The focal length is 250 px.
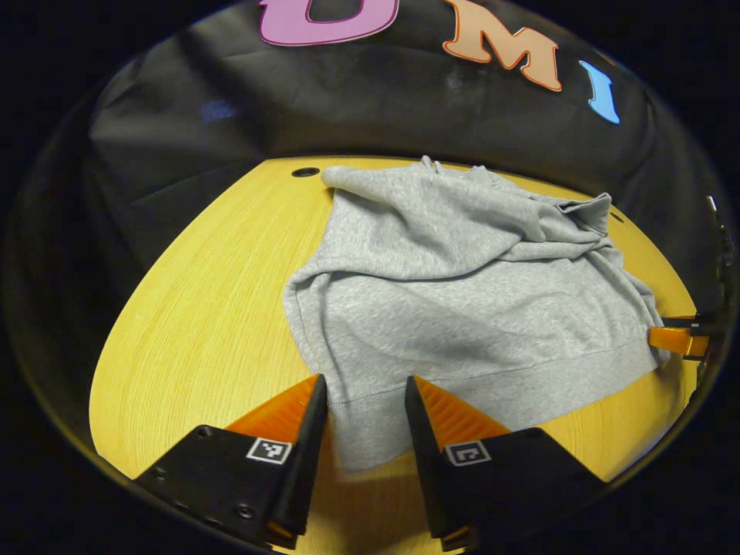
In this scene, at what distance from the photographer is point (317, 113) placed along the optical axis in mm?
385

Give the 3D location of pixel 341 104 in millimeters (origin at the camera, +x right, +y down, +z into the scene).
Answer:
(-55, -387, 370)

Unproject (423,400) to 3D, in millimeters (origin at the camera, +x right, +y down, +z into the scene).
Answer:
(26, 69, 105)

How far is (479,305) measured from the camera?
6.99 inches

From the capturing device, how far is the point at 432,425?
0.083 meters

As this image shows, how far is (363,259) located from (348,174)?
0.363ft

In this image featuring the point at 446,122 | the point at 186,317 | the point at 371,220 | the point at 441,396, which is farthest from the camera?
the point at 446,122

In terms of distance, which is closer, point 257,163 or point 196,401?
point 196,401

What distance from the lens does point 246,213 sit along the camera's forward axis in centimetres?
29.5

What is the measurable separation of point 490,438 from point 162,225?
0.694m

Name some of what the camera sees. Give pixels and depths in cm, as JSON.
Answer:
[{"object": "yellow table", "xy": [200, 324], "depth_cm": 16.5}]

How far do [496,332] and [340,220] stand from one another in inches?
6.96

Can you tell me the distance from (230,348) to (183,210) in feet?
1.661

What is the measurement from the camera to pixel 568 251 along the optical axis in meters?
0.207

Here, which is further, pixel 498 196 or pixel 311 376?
pixel 498 196

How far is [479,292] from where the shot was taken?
18.7cm

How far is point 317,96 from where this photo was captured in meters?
0.351

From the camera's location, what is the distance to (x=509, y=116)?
37.3 centimetres
